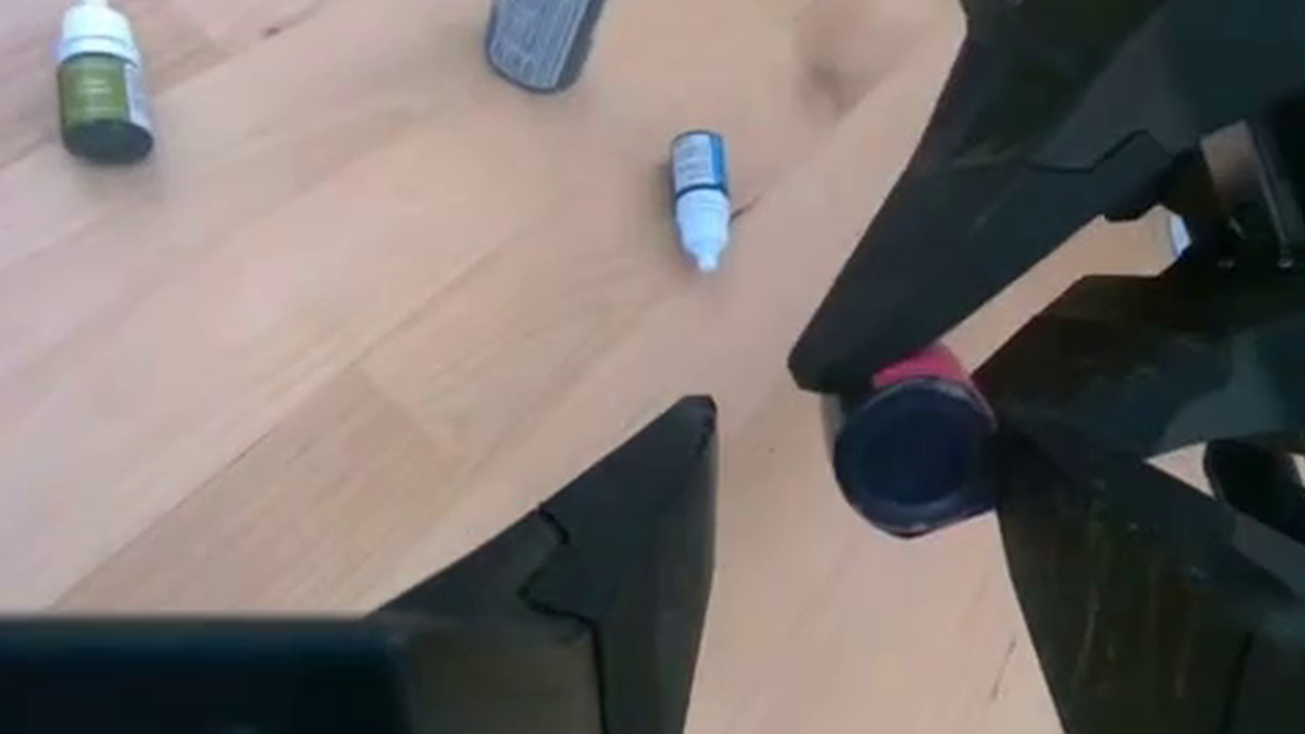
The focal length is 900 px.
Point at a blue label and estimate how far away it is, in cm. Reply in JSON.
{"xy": [696, 174], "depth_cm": 29.9}
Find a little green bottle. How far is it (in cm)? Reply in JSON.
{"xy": [97, 81], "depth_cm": 22.7}
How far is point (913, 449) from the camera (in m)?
0.111
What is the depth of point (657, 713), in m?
0.080
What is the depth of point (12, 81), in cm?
23.4
